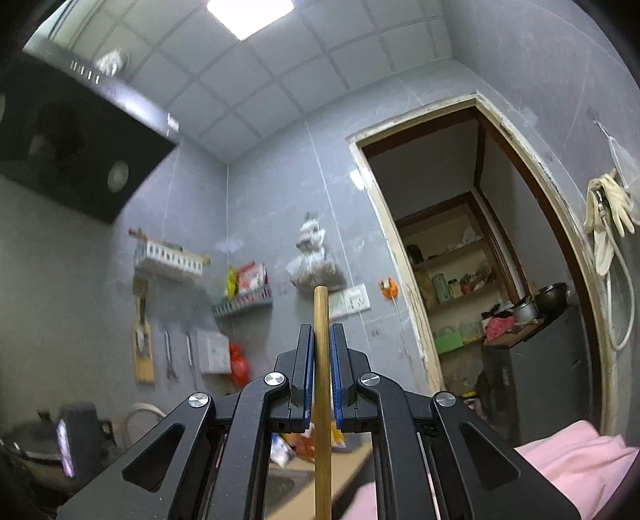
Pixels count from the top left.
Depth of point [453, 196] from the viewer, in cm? 194.1 centimeters from the camera.
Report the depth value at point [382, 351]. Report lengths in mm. That's 752 millimeters.
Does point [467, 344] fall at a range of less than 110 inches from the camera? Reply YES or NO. YES
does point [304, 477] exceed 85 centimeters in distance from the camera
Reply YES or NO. NO
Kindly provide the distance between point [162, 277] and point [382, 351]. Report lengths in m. Roughly 0.835 meters.
